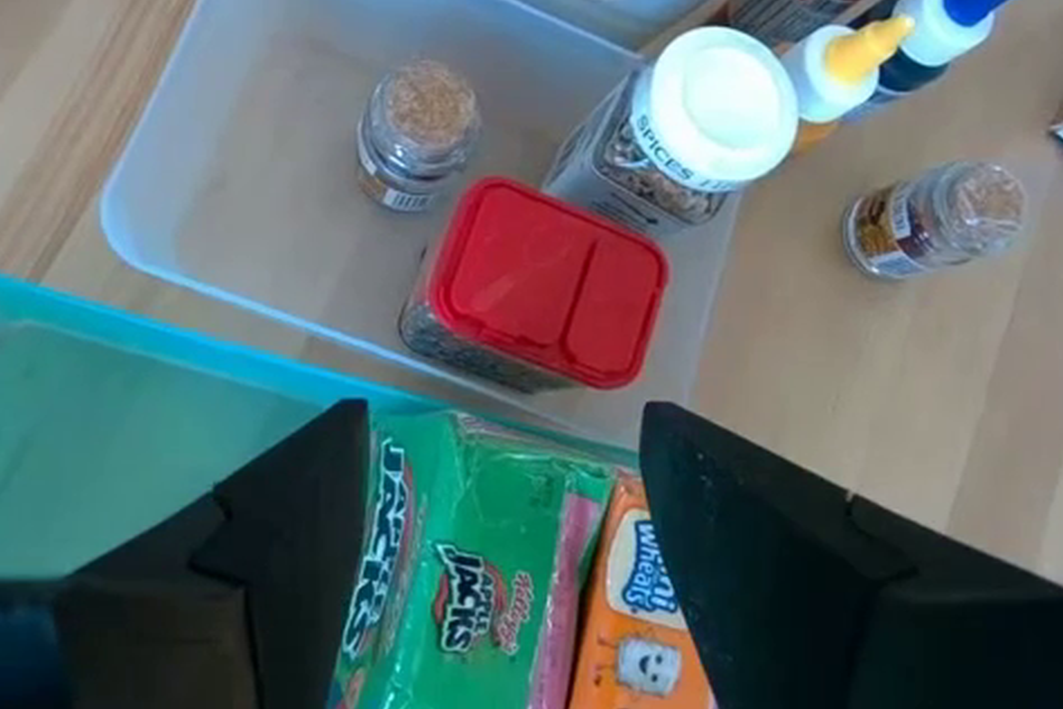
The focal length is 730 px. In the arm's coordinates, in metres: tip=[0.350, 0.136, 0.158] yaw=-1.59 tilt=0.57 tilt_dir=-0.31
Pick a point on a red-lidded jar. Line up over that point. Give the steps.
Red-lidded jar: at (530, 310)
Going straight down, the gripper lands at: (450, 436)
Error right in the picture ≈ 0.030 m
Error up in the picture ≈ 0.036 m
Picture right, in the arm's axes = (cos(yaw), sin(yaw)) = (cos(-1.59), sin(-1.59)) = (-0.019, -1.000)
Picture up, in the arm's axes = (-sin(yaw), cos(yaw)) = (1.000, -0.019)
Move = error right × picture right + error up × picture up = 0.030 × (-0.019, -1.000) + 0.036 × (1.000, -0.019) = (0.035, -0.031) m
Target = tip + move = (0.350, 0.136) + (0.035, -0.031) = (0.385, 0.105) m
Length of the move = √(0.035² + (-0.031)²) = 0.047 m
Lined up before moving (within 0.02 m)? 0.047 ≥ 0.02, so no
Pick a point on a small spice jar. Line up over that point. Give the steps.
Small spice jar: at (420, 115)
Going straight down, the gripper lands at: (450, 436)
Error right in the picture ≈ 0.002 m
Error up in the picture ≈ 0.101 m
Picture right, in the arm's axes = (cos(yaw), sin(yaw)) = (cos(-1.59), sin(-1.59)) = (-0.019, -1.000)
Picture up, in the arm's axes = (-sin(yaw), cos(yaw)) = (1.000, -0.019)
Move = error right × picture right + error up × picture up = 0.002 × (-0.019, -1.000) + 0.101 × (1.000, -0.019) = (0.101, -0.004) m
Target = tip + move = (0.350, 0.136) + (0.101, -0.004) = (0.451, 0.132) m
Length of the move = √(0.101² + (-0.004)²) = 0.101 m
Lined up before moving (within 0.02 m)? 0.101 ≥ 0.02, so no
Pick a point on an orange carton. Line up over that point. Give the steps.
Orange carton: at (640, 680)
Going straight down, the gripper lands at: (450, 436)
Error right in the picture ≈ 0.040 m
Error up in the picture ≈ -0.050 m
Picture right, in the arm's axes = (cos(yaw), sin(yaw)) = (cos(-1.59), sin(-1.59)) = (-0.019, -1.000)
Picture up, in the arm's axes = (-sin(yaw), cos(yaw)) = (1.000, -0.019)
Move = error right × picture right + error up × picture up = 0.040 × (-0.019, -1.000) + (-0.050) × (1.000, -0.019) = (-0.051, -0.039) m
Target = tip + move = (0.350, 0.136) + (-0.051, -0.039) = (0.299, 0.097) m
Length of the move = √((-0.051)² + (-0.039)²) = 0.064 m
Lined up before moving (within 0.02 m)? 0.064 ≥ 0.02, so no
